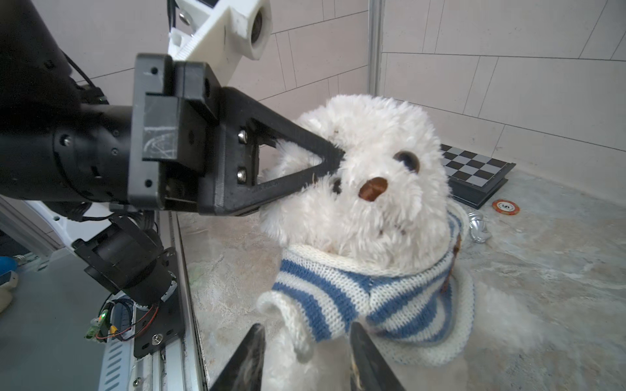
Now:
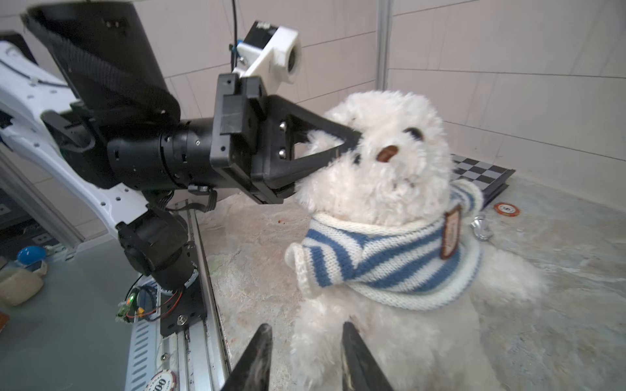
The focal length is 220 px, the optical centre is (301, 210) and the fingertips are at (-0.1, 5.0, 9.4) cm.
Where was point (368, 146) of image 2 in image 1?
[351, 173]
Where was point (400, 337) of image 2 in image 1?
out of view
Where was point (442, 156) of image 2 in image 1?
[440, 188]
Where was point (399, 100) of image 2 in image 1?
[393, 113]
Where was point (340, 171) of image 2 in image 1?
[315, 199]
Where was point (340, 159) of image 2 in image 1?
[316, 184]
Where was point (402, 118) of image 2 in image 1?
[395, 138]
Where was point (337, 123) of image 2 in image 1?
[315, 134]
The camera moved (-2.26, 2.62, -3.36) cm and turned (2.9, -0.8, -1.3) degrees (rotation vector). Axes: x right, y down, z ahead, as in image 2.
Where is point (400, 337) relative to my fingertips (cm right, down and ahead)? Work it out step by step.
Same point in image 1: out of view, so can't triangulate
Depth by eye ≈ 14.2 cm
Right of the camera ≈ 6.4 cm
Down from the camera ≈ 7.7 cm
Offset = (right, down, depth) − fingertips = (6.4, 7.7, 14.2) − (-0.1, 5.0, 9.4) = (6.5, 2.7, 4.8) cm
Between the fingers? no
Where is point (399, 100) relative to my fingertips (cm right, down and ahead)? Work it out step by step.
Same point in image 1: (393, 113)
Lens distortion: small, but non-square pixels can throw off triangulation
Depth by eye ≈ 16.2 cm
Right of the camera ≈ 7.2 cm
Down from the camera ≈ -7.6 cm
Offset = (right, down, depth) − fingertips = (7.2, -7.6, 16.2) − (-0.1, 5.0, 9.4) = (7.3, -12.6, 6.8) cm
Between the fingers? no
